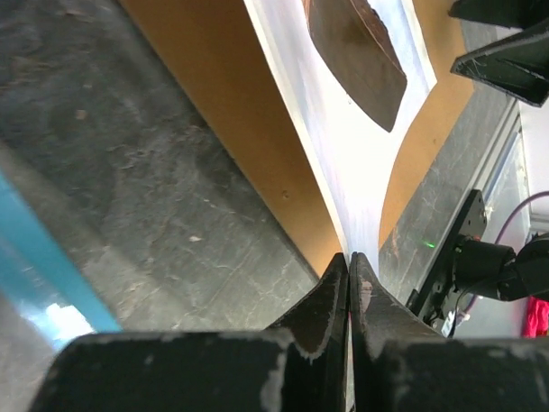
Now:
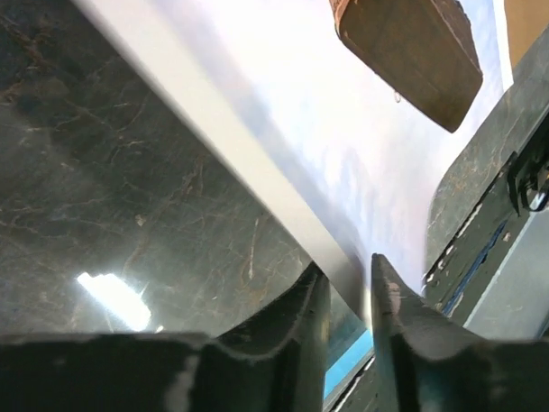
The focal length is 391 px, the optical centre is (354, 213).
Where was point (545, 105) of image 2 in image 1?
[442, 234]
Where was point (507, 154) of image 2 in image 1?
[406, 297]
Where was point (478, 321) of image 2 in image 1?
out of view
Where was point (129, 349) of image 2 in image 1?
on the gripper
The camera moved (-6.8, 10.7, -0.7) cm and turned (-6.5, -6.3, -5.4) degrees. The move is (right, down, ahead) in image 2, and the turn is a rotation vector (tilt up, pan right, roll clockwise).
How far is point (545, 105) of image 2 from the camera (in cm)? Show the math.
In image 1: (442, 234)
Lens distortion: small
Without the rotation = (442, 234) rotated by (6.5, 6.3, 5.4) degrees = (488, 200)
Shift in y = 200 − 105 = 95 px
Pixels from centre = 200 − 213 = -13 px
Depth = (focal length × move down − pixels from centre × move ahead) ÷ shift = (391 × 10.7 − (-13) × (-0.7)) ÷ 95 = (4183.7 − 9.1) ÷ 95 = 4174.6 ÷ 95 = 43.9 cm
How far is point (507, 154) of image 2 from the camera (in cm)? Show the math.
In image 1: (406, 297)
Lens distortion: small
Without the rotation = (406, 297) rotated by (6.5, 6.3, 5.4) degrees = (443, 259)
Shift in y = 259 − 154 = 105 px
Pixels from centre = 259 − 213 = 46 px
Depth = (focal length × move down − pixels from centre × move ahead) ÷ shift = (391 × 10.7 − 46 × (-0.7)) ÷ 105 = (4183.7 − (-32.2)) ÷ 105 = 4215.9 ÷ 105 = 40.2 cm
